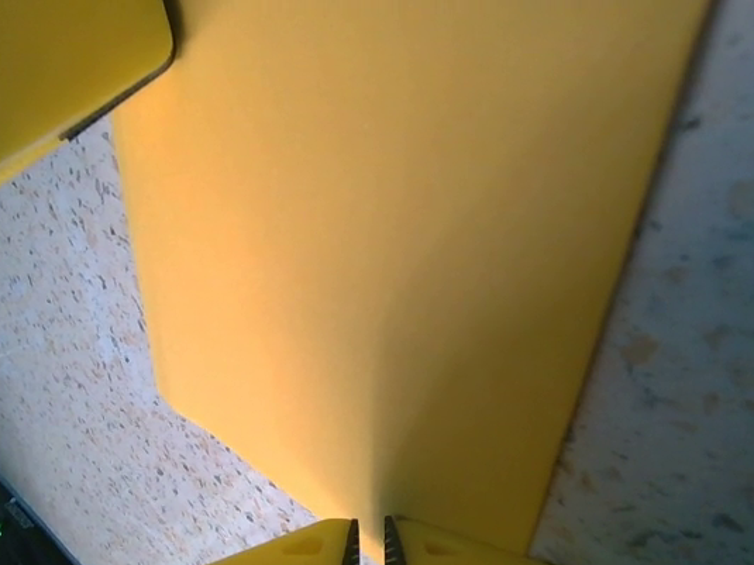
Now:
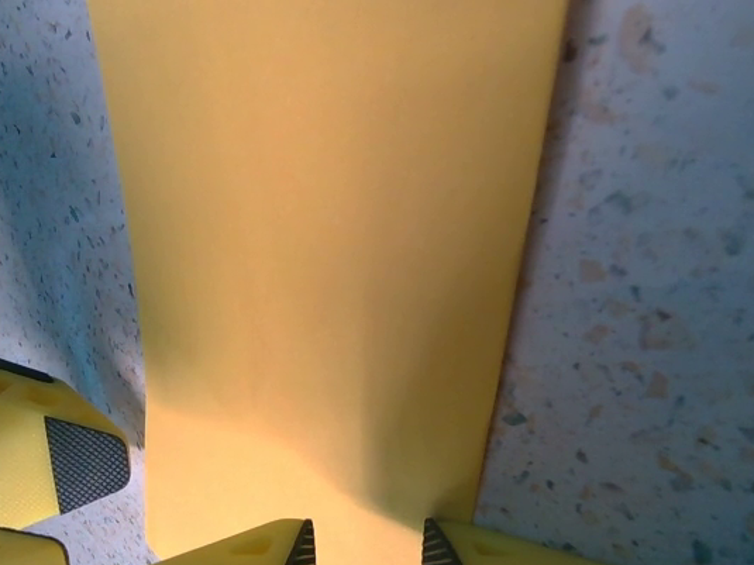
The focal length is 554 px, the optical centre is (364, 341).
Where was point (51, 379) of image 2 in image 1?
moved
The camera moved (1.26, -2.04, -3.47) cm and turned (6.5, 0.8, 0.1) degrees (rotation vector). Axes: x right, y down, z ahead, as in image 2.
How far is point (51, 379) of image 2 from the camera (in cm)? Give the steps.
In image 1: it moved, so can't triangulate
Depth by eye: about 16.5 cm
